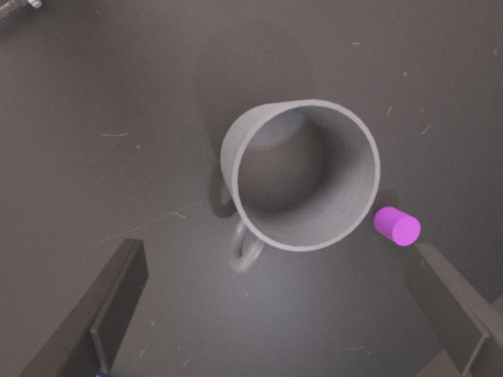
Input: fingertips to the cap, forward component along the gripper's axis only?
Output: Roughly 14.1 centimetres
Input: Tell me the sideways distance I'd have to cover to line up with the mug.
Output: 3.1 centimetres to the right
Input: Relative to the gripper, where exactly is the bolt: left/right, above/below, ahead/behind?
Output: 15.6 centimetres to the left / 7.7 centimetres up / 15.3 centimetres forward
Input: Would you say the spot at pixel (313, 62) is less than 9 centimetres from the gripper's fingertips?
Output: Nope
